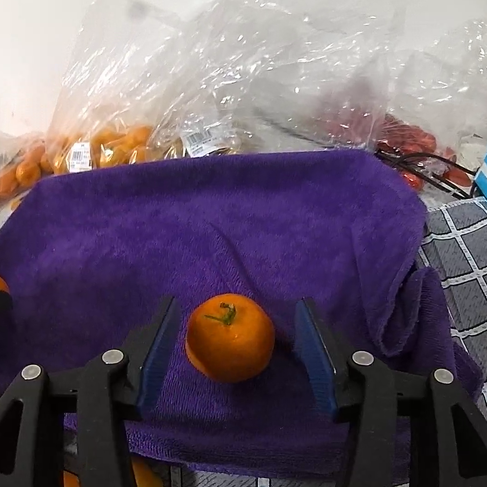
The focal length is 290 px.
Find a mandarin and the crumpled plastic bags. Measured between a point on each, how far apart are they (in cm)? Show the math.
Mandarin: at (230, 339), depth ≈ 11.4 cm
Crumpled plastic bags: at (279, 69), depth ≈ 20.1 cm
Offset in the image plane ≈ 17.9 cm
Depth offset = 20.1 - 11.4 = 8.7 cm
Straight-line distance = √(offset in the image plane² + depth offset²) = √(17.9² + 8.7²) = 19.9 cm
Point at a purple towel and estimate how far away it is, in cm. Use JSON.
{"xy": [233, 212], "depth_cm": 22.2}
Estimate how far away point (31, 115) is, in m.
0.359
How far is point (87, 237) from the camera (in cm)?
22.4
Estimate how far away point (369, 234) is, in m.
0.172
